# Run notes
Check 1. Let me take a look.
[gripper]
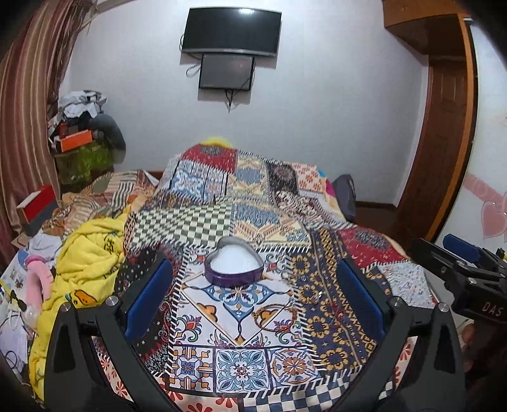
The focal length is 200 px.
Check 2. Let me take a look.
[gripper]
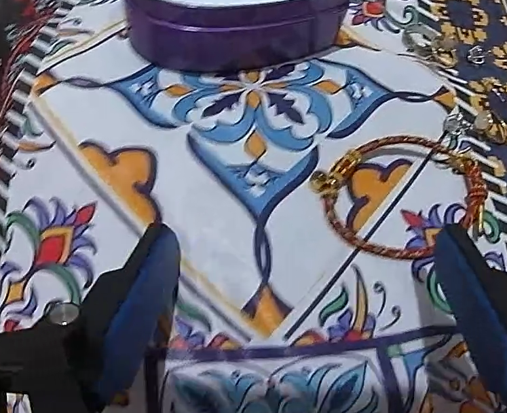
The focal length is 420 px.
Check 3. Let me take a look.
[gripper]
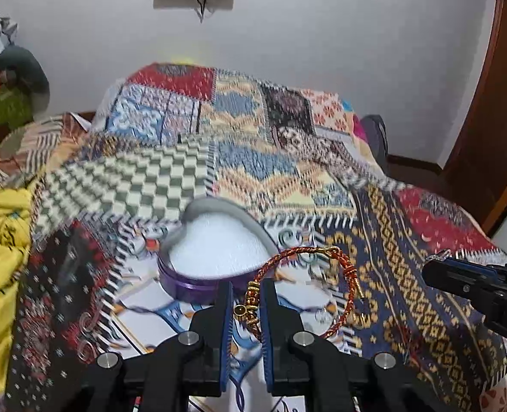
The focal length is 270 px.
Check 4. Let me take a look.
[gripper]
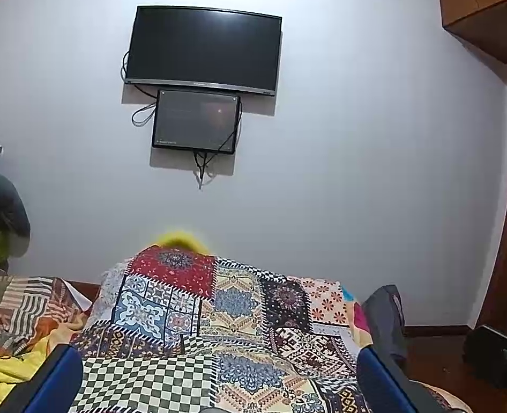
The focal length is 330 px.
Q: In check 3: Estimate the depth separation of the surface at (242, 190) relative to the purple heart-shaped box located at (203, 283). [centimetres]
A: The surface at (242, 190) is 11.2cm farther back.
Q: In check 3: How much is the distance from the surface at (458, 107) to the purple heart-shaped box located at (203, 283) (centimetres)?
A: Straight line: 236.6cm.
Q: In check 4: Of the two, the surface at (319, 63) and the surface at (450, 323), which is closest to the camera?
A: The surface at (319, 63) is in front.
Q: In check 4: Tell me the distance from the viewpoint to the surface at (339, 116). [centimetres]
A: 167.3cm or so.
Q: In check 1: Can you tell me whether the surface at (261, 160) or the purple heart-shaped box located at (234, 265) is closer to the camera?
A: The purple heart-shaped box located at (234, 265) is closest.
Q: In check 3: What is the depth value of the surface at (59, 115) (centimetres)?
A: Its depth is about 76.5cm.
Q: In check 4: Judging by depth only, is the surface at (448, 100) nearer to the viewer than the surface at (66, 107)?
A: No
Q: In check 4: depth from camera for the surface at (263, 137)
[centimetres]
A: It's about 164.5cm away.
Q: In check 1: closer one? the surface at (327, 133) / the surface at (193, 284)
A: The closer one is the surface at (193, 284).
